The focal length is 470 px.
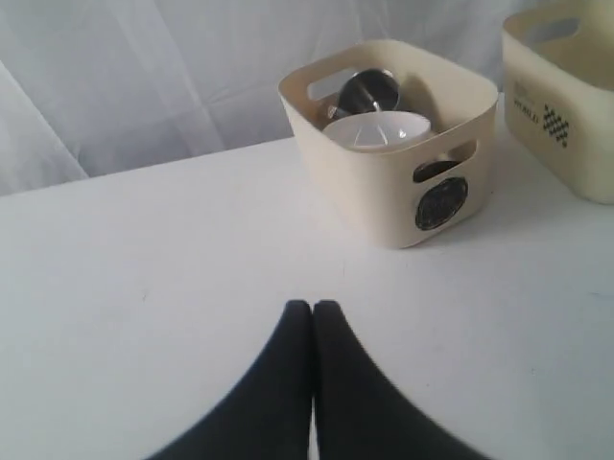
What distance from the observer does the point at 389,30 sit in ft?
2.336

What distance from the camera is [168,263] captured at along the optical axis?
0.575 metres

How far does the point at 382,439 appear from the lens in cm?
6.3

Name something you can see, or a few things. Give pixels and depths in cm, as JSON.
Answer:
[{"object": "circle bin", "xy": [378, 195], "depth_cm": 45.5}]

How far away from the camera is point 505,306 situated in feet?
1.443

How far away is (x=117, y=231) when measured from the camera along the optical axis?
647 millimetres

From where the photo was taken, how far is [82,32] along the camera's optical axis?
0.693 metres

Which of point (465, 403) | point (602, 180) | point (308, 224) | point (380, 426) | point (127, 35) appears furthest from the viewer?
point (127, 35)

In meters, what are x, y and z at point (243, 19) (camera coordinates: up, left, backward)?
(0.274, 0.090, -0.688)

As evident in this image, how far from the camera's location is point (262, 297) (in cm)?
50.3

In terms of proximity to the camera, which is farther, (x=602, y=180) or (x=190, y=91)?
(x=190, y=91)

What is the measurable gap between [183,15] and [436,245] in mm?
478

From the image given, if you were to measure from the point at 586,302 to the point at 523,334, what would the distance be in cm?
6.9

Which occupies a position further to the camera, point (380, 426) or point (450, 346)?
point (450, 346)

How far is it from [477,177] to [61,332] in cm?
47.5

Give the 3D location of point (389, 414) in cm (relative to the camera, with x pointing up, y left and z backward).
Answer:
(-3.0, -1.2, -7.0)

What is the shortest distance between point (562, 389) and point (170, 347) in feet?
1.154

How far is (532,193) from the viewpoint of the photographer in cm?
55.4
